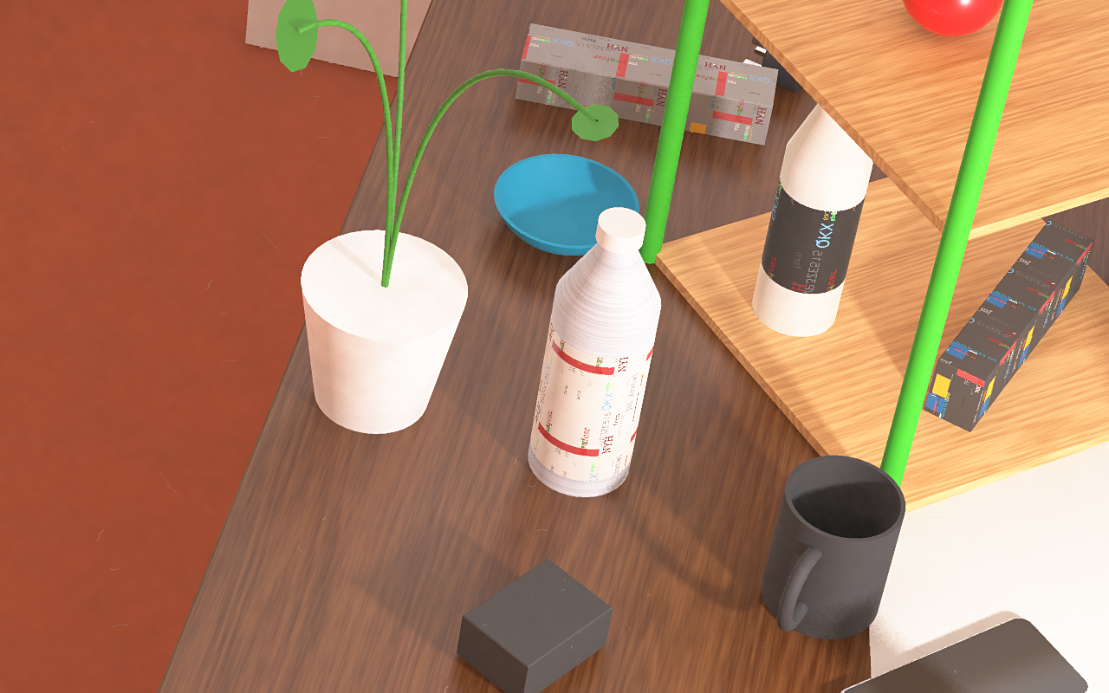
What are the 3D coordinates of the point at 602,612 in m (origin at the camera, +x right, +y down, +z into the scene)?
(0.030, 0.166, 2.090)

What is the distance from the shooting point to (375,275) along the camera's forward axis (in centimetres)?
220.3

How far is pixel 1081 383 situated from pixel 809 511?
0.283 metres

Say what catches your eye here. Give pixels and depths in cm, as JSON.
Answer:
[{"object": "box", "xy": [645, 82], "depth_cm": 249.6}]

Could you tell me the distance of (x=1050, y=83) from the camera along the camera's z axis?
86.29 inches

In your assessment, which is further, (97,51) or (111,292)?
(97,51)

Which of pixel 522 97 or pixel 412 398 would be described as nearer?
pixel 412 398

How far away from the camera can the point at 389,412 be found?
7.280 ft

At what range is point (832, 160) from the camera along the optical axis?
224.9cm

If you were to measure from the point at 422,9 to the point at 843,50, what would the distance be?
1.442 metres

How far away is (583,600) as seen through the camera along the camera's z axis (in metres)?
2.096

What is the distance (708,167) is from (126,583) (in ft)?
2.721

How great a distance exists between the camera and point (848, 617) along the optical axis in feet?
7.004

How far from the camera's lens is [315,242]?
3.434 m

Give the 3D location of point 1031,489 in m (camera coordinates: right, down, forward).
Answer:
(0.323, 0.097, 2.273)

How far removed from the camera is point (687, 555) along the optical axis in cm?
218.7

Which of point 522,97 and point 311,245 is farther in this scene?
point 311,245

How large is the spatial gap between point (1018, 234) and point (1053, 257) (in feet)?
0.310
